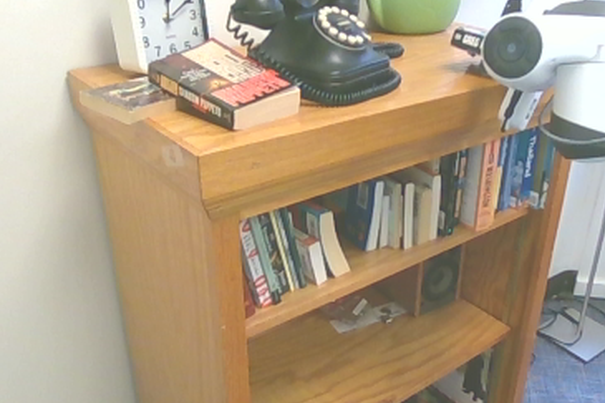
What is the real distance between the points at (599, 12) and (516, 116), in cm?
21.2
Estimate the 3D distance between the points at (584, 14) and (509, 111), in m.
0.191
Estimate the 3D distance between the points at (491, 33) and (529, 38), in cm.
4.7
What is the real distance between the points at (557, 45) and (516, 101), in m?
0.177
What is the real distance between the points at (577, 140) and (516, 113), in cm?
17.7
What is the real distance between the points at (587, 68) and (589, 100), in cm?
3.5
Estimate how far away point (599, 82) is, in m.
0.729
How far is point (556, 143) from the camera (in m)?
0.776
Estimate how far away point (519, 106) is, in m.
0.909
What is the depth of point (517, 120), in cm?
91.5
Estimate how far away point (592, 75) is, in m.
0.731
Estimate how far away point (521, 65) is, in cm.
72.9
